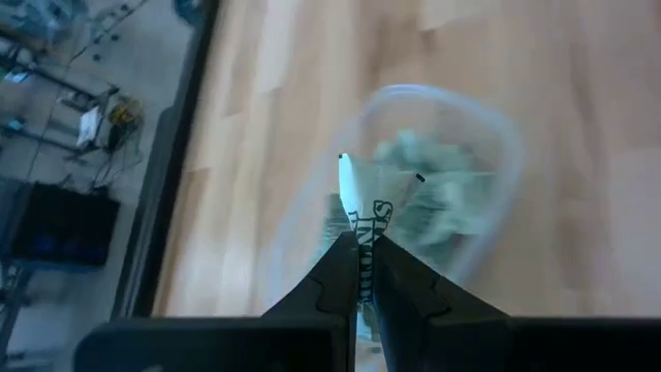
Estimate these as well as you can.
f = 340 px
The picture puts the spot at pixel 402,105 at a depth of 0.23m.
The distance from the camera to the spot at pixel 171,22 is 2.72m.
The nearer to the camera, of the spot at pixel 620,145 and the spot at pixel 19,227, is the spot at pixel 620,145.
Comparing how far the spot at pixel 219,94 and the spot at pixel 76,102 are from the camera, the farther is the spot at pixel 76,102.
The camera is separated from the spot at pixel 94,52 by 3.43m.
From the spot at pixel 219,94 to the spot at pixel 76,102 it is 3.28m.
